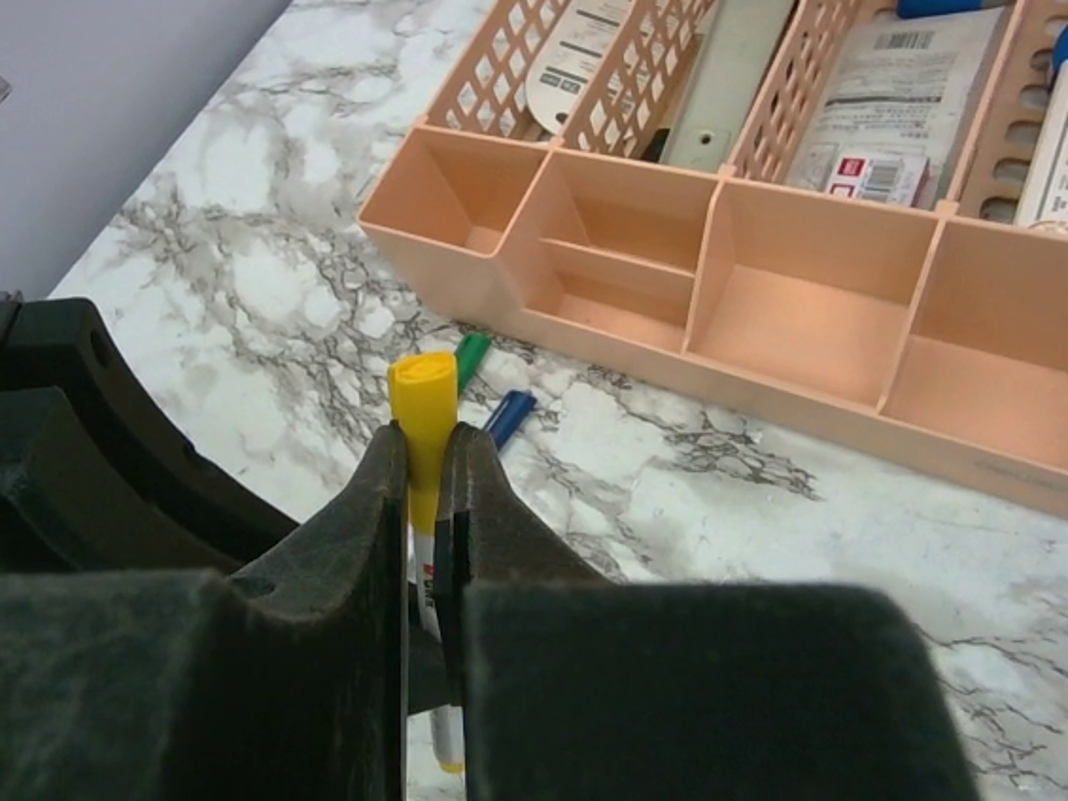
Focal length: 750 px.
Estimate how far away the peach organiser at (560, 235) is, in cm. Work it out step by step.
True size ≈ 29.5 cm
Edge pixels: (365, 205), (985, 205)
Apparent size = 985 - 365 = 620 px
Depth = focal length · true size / apparent size = 750 · 29.5 / 620 = 35.7 cm
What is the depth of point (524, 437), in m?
0.379
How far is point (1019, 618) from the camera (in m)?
0.273
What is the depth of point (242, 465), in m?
0.436
